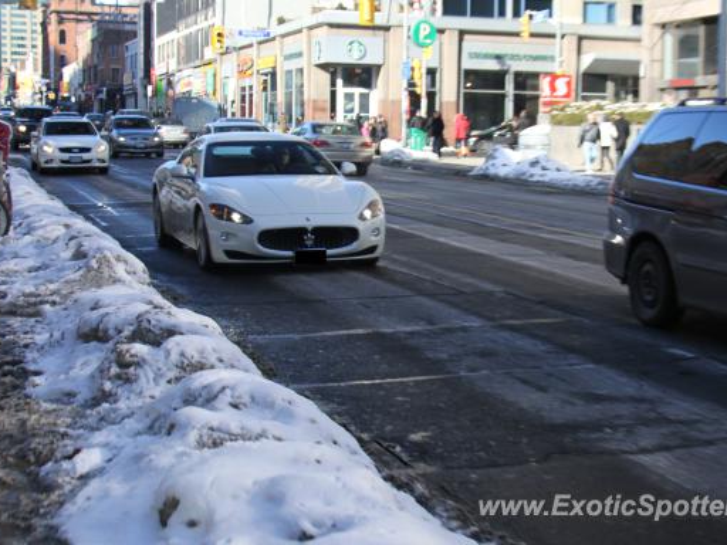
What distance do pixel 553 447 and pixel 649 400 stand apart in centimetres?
112

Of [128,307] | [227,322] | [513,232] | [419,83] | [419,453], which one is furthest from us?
[419,83]

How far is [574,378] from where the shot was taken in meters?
6.64

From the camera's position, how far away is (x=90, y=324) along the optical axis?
6.68m

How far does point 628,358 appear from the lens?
7189 mm

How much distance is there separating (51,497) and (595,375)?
3681 millimetres

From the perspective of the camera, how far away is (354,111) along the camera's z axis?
56719 millimetres

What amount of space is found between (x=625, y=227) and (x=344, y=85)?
4907 centimetres

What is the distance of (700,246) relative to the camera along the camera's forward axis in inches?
296

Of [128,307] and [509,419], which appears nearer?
[509,419]

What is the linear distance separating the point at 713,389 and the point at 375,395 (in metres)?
2.07

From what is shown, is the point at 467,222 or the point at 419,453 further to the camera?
the point at 467,222

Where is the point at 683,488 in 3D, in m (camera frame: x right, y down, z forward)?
(1.44, 0.98, 4.69)

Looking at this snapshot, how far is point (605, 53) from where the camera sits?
60.1 m

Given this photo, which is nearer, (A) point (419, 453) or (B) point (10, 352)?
(A) point (419, 453)

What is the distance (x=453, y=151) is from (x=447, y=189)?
2556cm

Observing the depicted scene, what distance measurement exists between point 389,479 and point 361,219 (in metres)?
6.46

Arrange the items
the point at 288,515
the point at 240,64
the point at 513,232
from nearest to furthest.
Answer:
the point at 288,515 → the point at 513,232 → the point at 240,64

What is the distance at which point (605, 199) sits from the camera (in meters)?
24.4

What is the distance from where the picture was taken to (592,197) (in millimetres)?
24899

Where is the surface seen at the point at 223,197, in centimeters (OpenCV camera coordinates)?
(-145, -78, 1082)

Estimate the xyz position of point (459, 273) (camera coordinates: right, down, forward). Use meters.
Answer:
(1.02, 0.01, 11.11)

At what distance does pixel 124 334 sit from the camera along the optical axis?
6.28 meters
